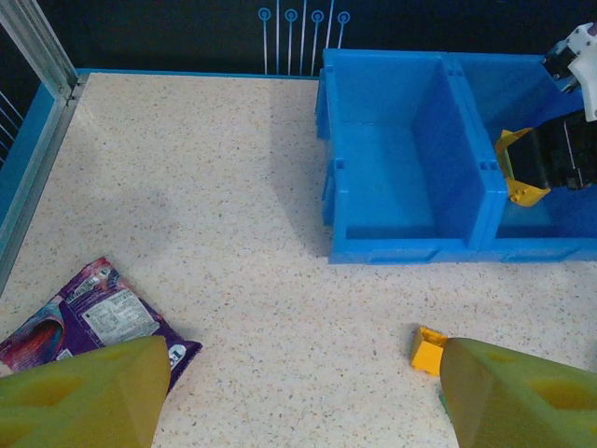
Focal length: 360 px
Distance the end effector must still advance to come level with the purple crinkled packet?
Answer:
~194 mm.
Under 400 mm from my fingertips to the orange brick? Reply YES or NO.
Answer:
YES.
You're trying to reach the purple crinkled packet. Move left or right?
Answer:
Left.
